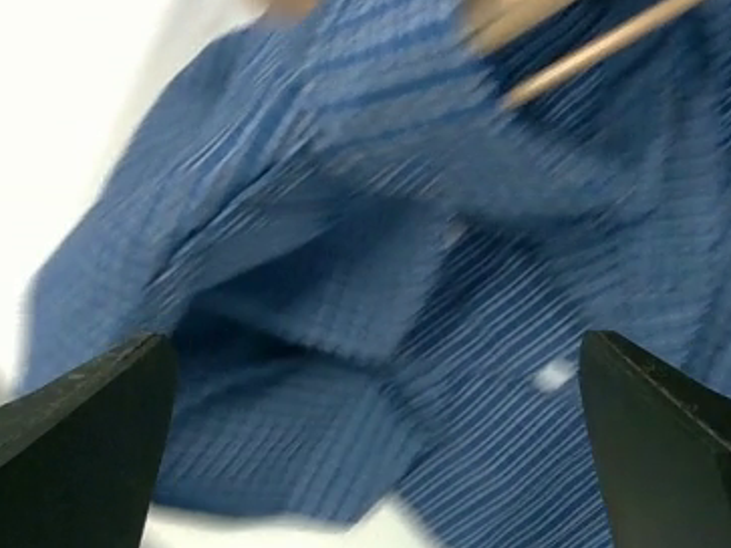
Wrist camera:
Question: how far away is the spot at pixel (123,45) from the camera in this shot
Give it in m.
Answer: 0.512 m.

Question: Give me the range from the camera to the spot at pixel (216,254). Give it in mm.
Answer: 231 mm.

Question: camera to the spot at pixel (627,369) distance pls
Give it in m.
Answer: 0.119 m.

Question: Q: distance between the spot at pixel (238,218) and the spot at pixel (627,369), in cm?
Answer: 13.3 cm.

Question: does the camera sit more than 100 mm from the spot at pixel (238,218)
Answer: Yes.

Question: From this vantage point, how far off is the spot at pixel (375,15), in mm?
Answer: 183 mm.

